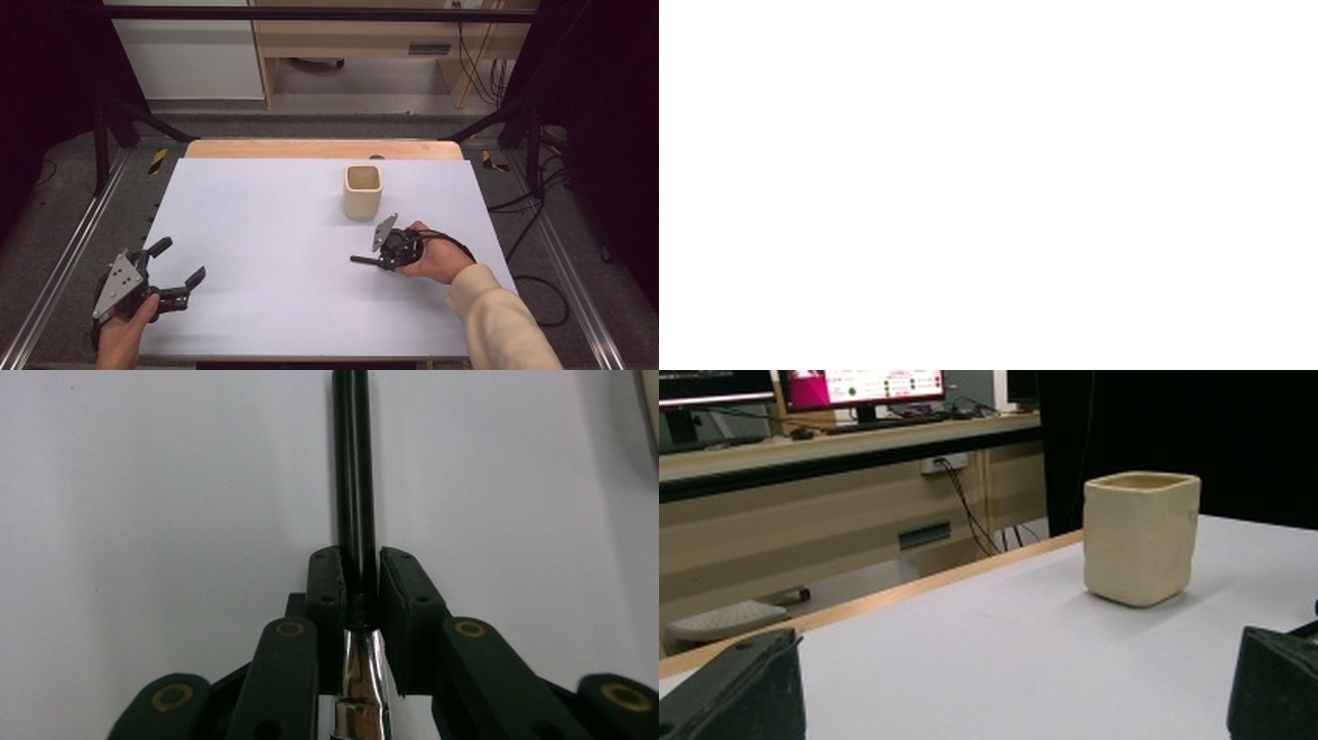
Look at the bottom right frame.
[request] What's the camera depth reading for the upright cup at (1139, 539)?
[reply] By my estimate, the upright cup at (1139, 539) is 15.8 in from the camera.
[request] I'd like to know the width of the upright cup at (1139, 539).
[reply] Width-wise, the upright cup at (1139, 539) comes in at 3.8 in.
